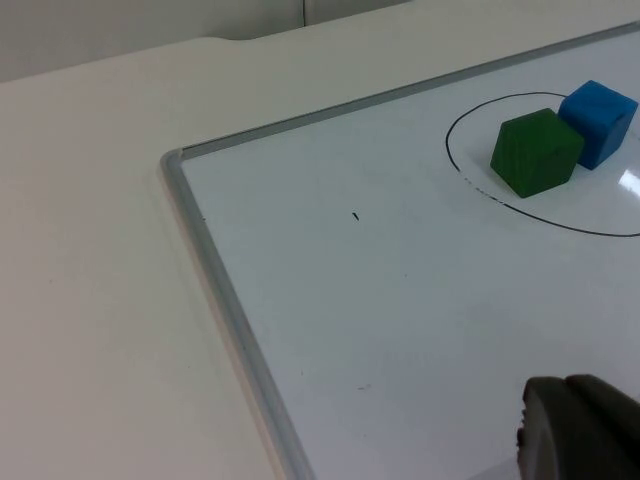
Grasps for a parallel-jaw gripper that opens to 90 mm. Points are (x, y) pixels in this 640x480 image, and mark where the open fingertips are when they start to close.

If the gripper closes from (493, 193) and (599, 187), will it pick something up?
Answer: No

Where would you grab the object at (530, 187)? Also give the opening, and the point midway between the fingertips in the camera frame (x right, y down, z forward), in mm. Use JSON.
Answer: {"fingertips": [[483, 146], [588, 171]], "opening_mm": 89, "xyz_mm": [183, -81, 536]}

